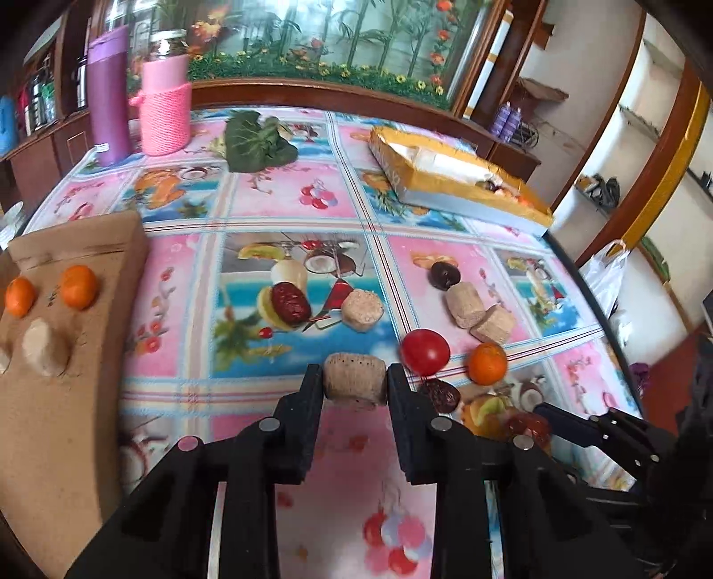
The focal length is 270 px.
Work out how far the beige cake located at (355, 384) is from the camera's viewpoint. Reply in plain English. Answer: About 11.2 cm from the camera.
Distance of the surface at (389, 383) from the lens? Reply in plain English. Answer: Approximately 10.7 cm.
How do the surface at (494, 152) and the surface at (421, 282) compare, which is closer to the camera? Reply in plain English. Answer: the surface at (421, 282)
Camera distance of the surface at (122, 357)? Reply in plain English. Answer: It's 12.5 cm away.
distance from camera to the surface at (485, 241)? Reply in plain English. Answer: I'd estimate 30.8 cm.
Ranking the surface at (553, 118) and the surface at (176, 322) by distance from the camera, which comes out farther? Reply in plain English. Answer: It would be the surface at (553, 118).
